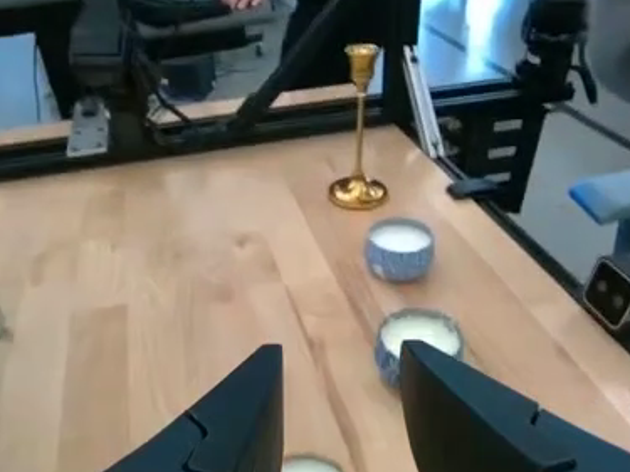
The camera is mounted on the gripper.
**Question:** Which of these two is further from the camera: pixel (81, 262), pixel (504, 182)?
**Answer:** It would be pixel (504, 182).

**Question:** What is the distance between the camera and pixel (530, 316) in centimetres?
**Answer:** 44.9 centimeters or so.

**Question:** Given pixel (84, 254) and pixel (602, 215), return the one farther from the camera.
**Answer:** Pixel (602, 215), by depth.

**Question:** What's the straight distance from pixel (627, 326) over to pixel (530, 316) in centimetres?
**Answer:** Straight line: 6.9 centimeters.

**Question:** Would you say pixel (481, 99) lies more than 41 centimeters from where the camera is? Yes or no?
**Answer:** yes

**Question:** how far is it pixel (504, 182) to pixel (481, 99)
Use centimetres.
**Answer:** Around 14.8 centimeters.

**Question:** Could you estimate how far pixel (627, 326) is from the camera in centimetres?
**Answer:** That's 41.9 centimeters.

